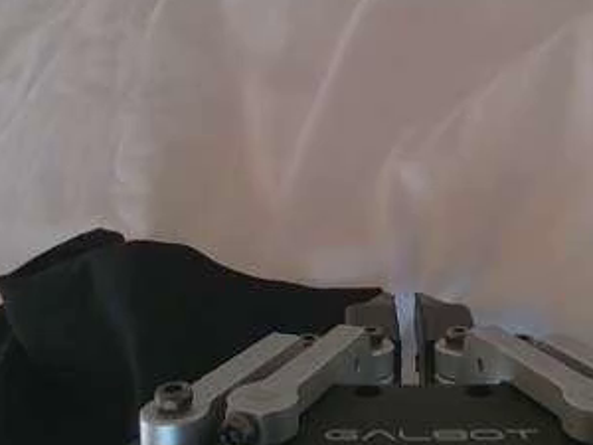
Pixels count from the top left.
Checking: how far is pixel x=414, y=89 from my camera right now?
=> 29.3 centimeters
Looking at this photo, is pixel x=82, y=4 or pixel x=192, y=6 farther from where the picture was taken?
=> pixel x=82, y=4
the depth at pixel x=169, y=186?
=> 36.0 centimeters
